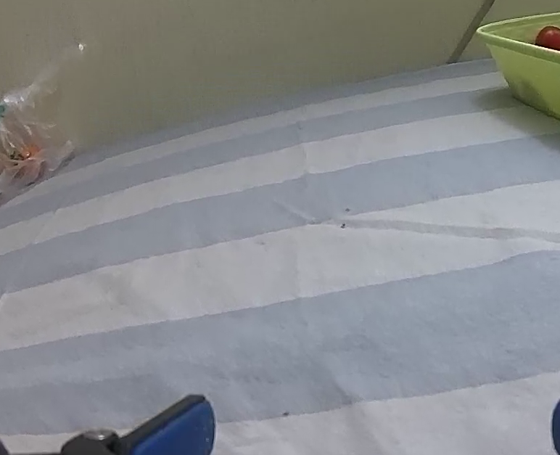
Any idea how far the surface at (339, 0) is from the surface at (371, 94)? A rough figure will do. Write numbers in words.
one hundred twenty-two millimetres
What's the distance from my viewpoint to the surface at (339, 0)? A rough figure will do. Write numbers in words.
five hundred fourteen millimetres
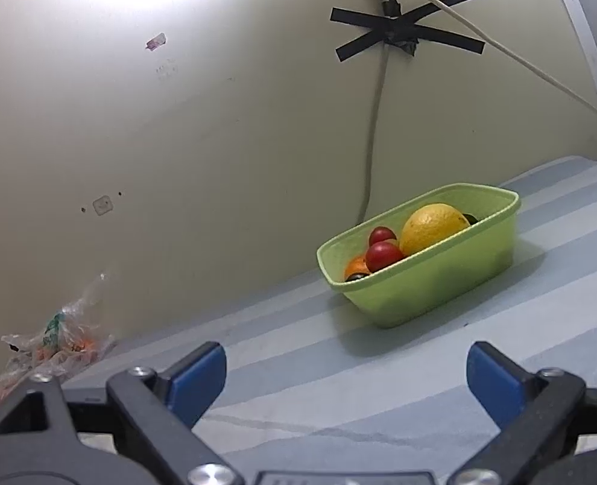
Any idea how far the surface at (517, 105) is from the surface at (189, 398)? A rough figure will do. Write numbers in words.
five hundred ninety-four millimetres
What's the distance from my viewpoint to the surface at (321, 90)? A rough figure will do. Write numbers in words.
five hundred seventy-seven millimetres
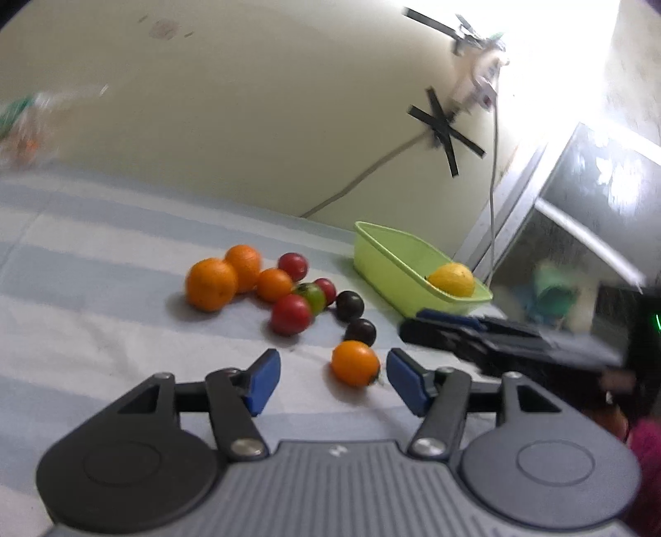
Any idea how far the surface at (247, 325) is from the surface at (241, 422)? A rough figure will do. Write numbers in words.
one hundred sixty-one millimetres
What's the distance from my viewpoint to the surface at (247, 325)? A rough figure will do. Write numbers in words.
two hundred twenty-four millimetres
